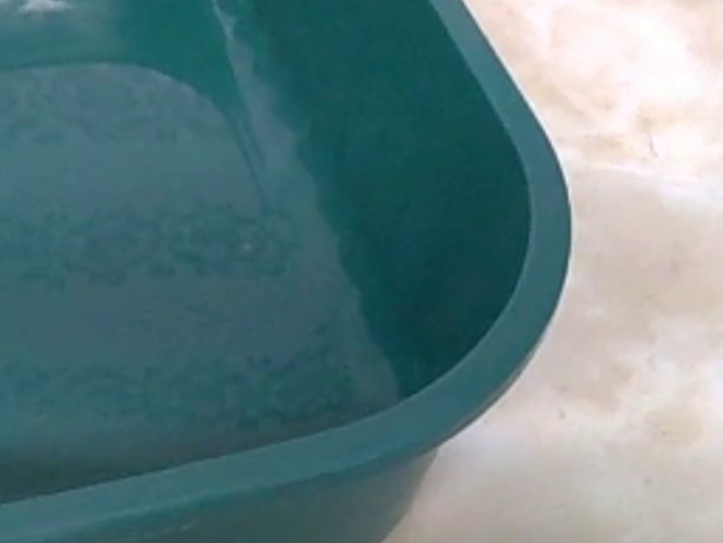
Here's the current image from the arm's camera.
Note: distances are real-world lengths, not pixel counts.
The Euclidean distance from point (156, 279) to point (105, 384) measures 1 inch.
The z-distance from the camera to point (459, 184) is 7 inches.
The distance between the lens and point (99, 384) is 8 inches.
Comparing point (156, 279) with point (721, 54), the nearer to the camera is point (156, 279).
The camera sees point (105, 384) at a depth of 8 inches.
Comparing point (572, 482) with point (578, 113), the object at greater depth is point (578, 113).
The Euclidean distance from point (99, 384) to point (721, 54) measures 7 inches.
